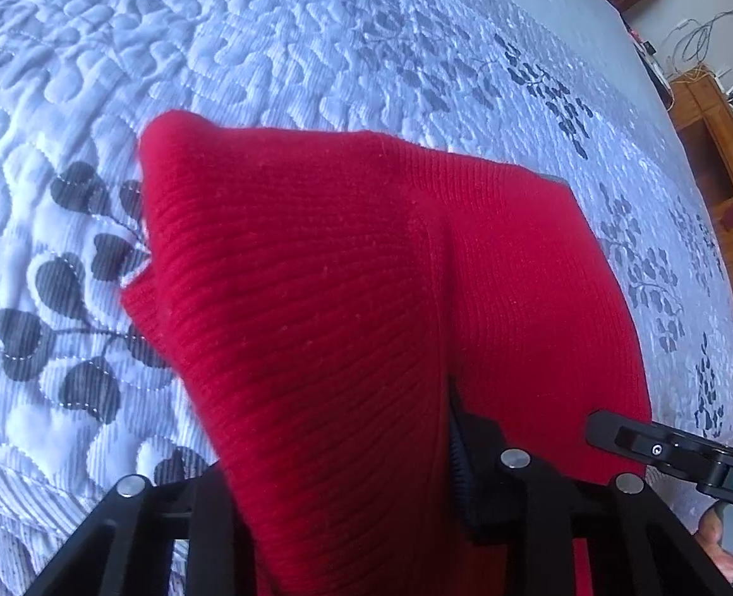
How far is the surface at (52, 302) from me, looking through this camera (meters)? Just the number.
0.096
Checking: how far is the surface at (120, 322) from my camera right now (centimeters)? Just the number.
10.9
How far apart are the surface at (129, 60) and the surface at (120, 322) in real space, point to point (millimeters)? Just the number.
128
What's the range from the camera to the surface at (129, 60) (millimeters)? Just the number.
134
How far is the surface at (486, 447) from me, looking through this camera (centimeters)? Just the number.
8.6
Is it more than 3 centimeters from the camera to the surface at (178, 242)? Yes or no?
Yes.
